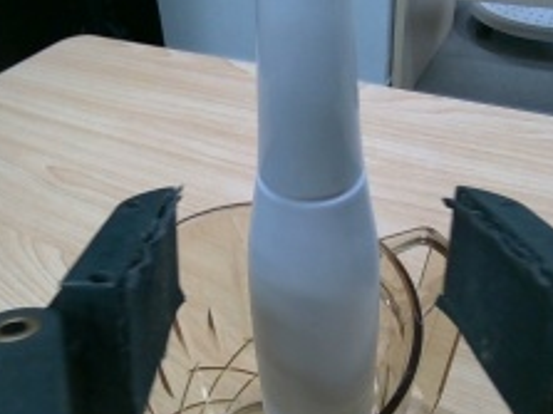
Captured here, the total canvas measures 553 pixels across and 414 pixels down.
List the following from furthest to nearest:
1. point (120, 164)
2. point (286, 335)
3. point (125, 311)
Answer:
point (120, 164), point (286, 335), point (125, 311)

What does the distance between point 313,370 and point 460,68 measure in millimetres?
1602

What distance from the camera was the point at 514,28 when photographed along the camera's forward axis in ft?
5.08

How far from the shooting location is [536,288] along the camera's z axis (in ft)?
0.24

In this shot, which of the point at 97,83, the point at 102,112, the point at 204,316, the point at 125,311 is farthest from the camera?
the point at 97,83

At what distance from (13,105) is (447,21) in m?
1.53

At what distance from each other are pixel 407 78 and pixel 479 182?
1.19m

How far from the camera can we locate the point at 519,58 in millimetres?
1572

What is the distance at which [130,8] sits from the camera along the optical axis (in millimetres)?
1458

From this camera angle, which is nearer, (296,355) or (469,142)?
(296,355)

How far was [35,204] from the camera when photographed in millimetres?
326

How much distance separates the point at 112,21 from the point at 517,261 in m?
1.54

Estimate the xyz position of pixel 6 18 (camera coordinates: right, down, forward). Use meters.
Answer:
(-0.668, -0.466, 1.305)

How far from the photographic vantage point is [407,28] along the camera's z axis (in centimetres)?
131.9

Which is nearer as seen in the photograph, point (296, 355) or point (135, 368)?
point (135, 368)

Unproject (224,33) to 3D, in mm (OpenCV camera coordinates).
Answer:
(-150, -500, 1538)

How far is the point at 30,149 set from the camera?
375mm

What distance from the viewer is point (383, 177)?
1.052 feet

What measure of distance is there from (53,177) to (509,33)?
169.9 centimetres

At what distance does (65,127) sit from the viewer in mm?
395

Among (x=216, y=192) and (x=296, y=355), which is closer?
(x=296, y=355)

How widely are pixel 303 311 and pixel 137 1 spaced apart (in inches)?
59.35

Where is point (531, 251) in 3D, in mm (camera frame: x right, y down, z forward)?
(37, 6, 79)
